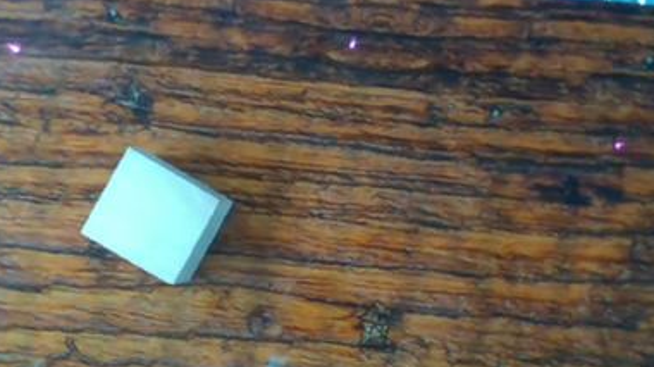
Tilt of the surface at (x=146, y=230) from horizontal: 1 degree
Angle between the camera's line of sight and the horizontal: 85 degrees
